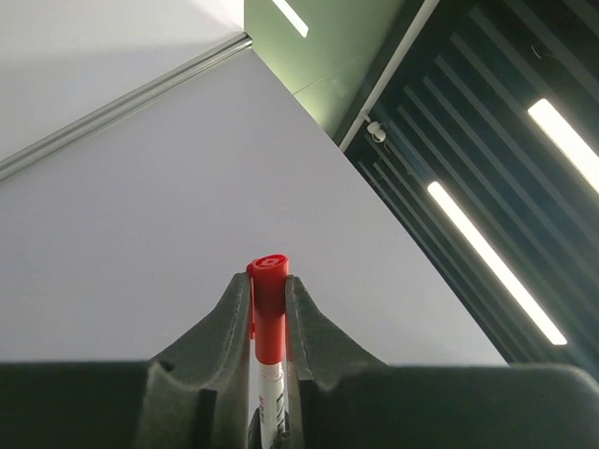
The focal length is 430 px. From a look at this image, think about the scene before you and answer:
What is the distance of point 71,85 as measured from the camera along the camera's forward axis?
803 millimetres

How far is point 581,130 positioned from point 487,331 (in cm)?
178.6

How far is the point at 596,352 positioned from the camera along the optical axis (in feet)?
7.915

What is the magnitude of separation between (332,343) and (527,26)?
2.040 metres

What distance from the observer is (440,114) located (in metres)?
2.332

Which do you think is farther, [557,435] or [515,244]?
[515,244]

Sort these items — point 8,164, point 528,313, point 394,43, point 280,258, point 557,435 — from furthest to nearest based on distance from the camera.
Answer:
point 528,313 → point 394,43 → point 8,164 → point 280,258 → point 557,435

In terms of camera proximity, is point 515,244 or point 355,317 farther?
point 515,244

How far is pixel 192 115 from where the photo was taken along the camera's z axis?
3.184ft

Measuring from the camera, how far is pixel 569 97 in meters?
1.750

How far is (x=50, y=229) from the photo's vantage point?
33.19 inches

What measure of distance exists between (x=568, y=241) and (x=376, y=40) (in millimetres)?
1451

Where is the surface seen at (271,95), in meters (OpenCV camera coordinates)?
(-0.069, -0.311, 1.023)

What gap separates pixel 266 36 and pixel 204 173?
3.732 feet

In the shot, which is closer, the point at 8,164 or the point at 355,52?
the point at 8,164

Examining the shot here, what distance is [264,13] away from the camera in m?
1.694

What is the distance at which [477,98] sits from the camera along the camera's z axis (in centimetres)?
209.6

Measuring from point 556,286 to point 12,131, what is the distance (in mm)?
2584

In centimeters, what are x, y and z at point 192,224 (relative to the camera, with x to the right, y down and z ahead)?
(-23.0, 0.0, 90.2)

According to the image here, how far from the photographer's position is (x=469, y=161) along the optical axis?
236.4 cm

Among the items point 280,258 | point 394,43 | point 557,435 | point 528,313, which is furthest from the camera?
point 528,313

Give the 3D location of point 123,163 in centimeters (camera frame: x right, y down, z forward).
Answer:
(-38.6, -13.4, 91.0)

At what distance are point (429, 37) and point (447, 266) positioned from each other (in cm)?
162.5
